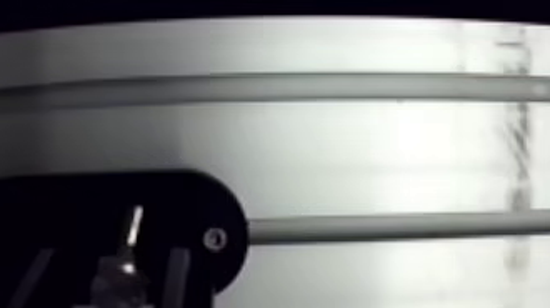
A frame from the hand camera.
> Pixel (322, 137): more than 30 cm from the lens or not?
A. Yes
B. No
B
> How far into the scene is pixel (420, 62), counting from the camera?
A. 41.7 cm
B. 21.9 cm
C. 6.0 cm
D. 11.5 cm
B
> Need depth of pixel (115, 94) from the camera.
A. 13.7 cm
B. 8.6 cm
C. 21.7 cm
C
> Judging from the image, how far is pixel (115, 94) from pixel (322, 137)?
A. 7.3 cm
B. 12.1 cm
A
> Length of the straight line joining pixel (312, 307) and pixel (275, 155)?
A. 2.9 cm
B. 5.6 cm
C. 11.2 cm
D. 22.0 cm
B
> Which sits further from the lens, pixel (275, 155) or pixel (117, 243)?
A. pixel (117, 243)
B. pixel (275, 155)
B
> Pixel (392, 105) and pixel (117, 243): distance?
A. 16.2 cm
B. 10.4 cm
B
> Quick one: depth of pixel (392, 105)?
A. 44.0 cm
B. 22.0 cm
B
